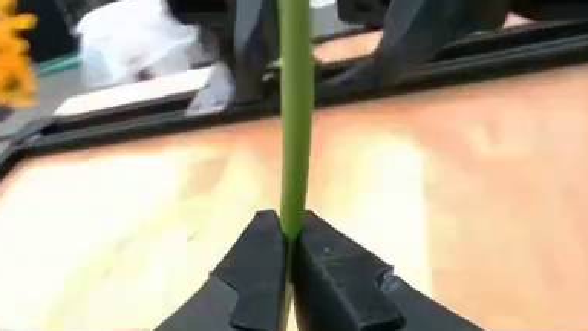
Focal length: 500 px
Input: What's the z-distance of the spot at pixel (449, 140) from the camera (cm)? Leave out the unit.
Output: 46.3
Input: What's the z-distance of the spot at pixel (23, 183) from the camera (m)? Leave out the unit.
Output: 0.623
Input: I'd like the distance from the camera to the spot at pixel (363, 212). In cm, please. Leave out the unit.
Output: 41.4
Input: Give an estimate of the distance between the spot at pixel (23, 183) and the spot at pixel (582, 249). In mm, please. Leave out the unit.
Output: 613
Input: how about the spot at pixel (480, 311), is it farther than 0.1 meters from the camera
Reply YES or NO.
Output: YES
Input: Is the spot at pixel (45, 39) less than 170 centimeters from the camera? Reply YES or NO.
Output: NO
